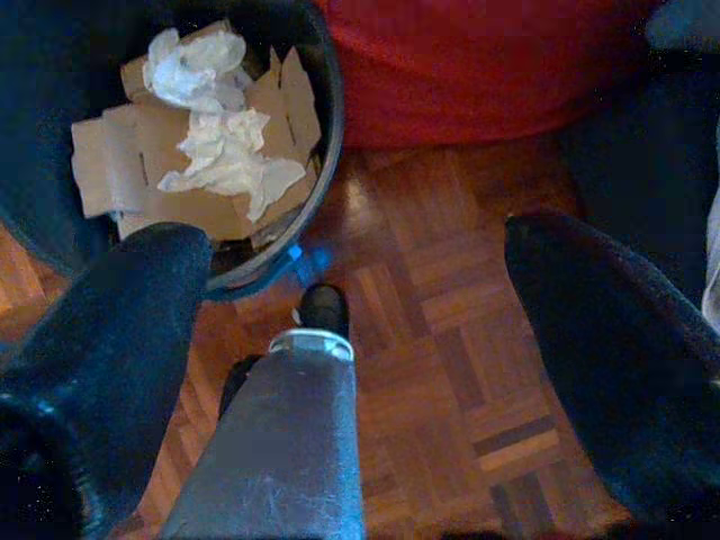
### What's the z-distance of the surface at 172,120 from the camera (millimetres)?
460 millimetres

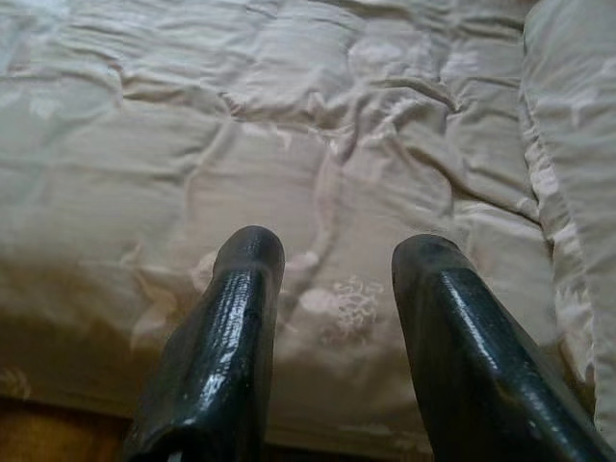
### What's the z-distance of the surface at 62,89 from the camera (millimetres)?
439 millimetres

